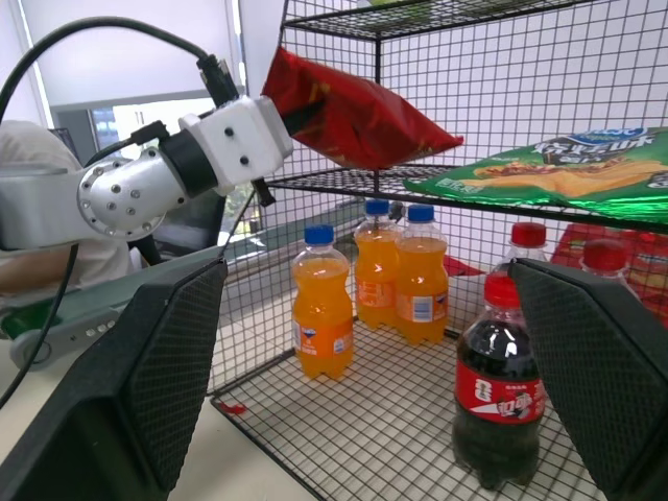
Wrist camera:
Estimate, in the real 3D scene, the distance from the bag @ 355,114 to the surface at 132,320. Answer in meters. 0.267
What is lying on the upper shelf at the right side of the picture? It is a green snack bag.
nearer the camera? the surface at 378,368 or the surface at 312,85 surface at 312,85
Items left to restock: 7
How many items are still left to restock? 7 items
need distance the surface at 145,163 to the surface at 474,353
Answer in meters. 0.250
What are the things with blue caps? Bottles of orange drink
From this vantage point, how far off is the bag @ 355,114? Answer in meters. 0.305
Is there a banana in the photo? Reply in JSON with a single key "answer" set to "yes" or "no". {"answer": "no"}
